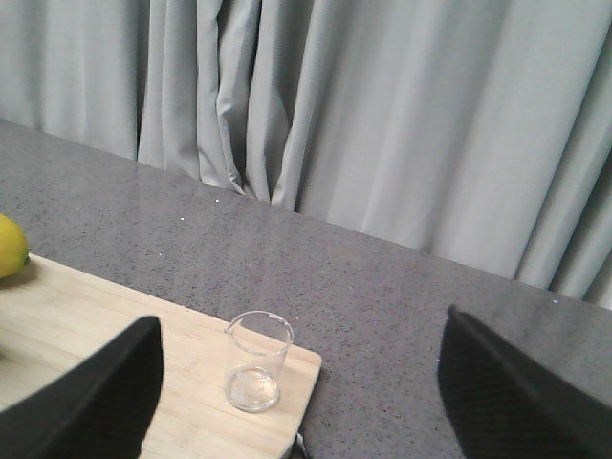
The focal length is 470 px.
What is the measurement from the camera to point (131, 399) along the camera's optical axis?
3.64 inches

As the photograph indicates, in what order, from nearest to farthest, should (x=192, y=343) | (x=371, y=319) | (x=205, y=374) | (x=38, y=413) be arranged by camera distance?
(x=38, y=413) < (x=205, y=374) < (x=192, y=343) < (x=371, y=319)

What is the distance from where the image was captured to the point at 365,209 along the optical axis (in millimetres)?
730

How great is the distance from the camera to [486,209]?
2.200ft

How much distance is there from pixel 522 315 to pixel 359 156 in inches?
12.39

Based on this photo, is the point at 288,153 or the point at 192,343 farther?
the point at 288,153

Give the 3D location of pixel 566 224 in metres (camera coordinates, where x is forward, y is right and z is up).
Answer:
(0.644, 0.350, -0.006)

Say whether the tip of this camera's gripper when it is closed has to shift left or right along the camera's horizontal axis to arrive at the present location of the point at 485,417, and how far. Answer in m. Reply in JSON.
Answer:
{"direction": "right", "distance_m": 0.034}

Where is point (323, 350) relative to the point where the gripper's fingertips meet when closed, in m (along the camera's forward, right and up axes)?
(0.351, 0.013, -0.099)

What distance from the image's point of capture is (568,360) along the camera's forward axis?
1.764 ft

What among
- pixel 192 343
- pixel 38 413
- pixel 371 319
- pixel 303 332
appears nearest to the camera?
pixel 38 413

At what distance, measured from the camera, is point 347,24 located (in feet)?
2.143

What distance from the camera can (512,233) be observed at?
66.2cm

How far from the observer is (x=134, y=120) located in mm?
787

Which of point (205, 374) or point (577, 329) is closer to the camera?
point (205, 374)

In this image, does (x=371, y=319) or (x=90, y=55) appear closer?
(x=371, y=319)

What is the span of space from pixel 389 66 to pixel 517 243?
30.8 centimetres

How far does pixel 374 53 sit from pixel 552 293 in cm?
42.6

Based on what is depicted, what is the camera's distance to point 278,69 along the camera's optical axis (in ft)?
2.190

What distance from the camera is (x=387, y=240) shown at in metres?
0.727

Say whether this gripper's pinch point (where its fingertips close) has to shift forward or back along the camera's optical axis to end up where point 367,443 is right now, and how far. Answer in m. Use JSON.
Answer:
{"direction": "forward", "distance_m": 0.263}

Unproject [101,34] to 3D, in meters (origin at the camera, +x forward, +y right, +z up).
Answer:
(0.730, -0.321, 0.285)

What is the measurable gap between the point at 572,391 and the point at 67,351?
15.37 inches

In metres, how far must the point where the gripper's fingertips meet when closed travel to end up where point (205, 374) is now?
0.298

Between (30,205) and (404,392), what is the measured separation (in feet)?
1.669

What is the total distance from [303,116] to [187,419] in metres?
0.458

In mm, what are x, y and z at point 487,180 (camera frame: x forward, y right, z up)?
(658, 248, 55)
